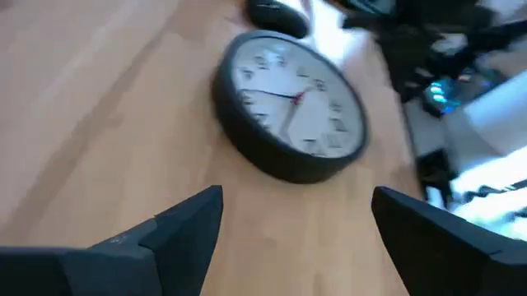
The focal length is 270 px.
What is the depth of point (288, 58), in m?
0.323
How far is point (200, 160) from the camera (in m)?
0.242
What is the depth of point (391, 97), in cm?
50.5
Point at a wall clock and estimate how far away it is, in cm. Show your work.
Pixel: (288, 106)
Edge pixels: (224, 56), (350, 162)
Size in the image = √((350 − 224)² + (162 − 56)²) = 165 px
True size ≈ 17.0 cm
Distance from the camera = focal length × true size / size in the image = 270 × 17.0 / 165 = 27.8 cm
